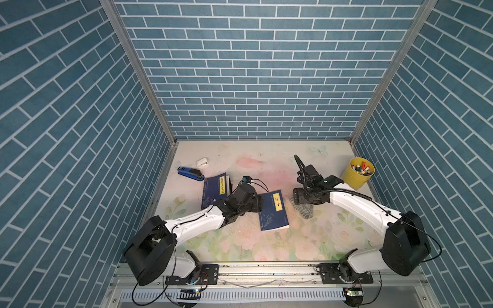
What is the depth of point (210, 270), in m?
0.76
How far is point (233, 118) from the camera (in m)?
1.15
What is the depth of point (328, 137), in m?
1.26
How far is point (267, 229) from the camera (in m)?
0.85
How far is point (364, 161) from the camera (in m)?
0.95
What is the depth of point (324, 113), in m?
1.12
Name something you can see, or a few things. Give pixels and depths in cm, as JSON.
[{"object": "yellow pen cup", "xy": [351, 178], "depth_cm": 91.6}, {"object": "blue black stapler", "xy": [195, 174], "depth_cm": 102.0}, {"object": "pens in cup", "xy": [362, 170], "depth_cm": 95.9}]
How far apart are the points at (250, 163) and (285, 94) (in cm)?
43.4
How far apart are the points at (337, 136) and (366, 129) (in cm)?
17.6
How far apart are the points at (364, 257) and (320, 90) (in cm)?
78.4
